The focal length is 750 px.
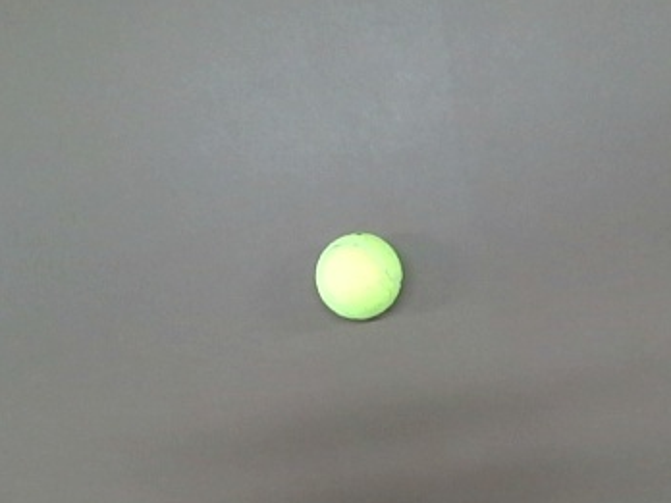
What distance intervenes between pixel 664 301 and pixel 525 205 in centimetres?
14.0

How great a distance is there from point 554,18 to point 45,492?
1.878 feet

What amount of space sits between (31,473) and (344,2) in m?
0.47

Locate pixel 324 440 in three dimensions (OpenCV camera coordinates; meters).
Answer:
(-0.009, 0.160, 0.620)

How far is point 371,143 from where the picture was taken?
0.61 m

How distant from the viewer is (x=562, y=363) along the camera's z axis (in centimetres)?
60.0

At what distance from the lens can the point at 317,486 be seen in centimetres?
62.2

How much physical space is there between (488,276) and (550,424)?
0.14 metres

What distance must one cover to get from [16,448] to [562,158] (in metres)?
0.51

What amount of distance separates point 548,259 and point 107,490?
16.56 inches

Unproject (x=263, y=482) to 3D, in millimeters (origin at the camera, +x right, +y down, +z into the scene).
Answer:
(-61, 197, 626)

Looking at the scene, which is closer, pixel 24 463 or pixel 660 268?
pixel 660 268

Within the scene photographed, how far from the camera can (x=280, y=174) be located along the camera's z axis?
61.4 cm

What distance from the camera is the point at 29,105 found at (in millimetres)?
628

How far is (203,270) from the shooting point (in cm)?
62.3

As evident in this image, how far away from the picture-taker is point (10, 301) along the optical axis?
0.64 meters

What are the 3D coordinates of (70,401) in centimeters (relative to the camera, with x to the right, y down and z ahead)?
(-22.1, 12.7, 63.7)

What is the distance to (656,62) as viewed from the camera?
58.4cm

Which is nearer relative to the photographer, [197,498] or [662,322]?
[662,322]

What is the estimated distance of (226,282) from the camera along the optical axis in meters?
0.62
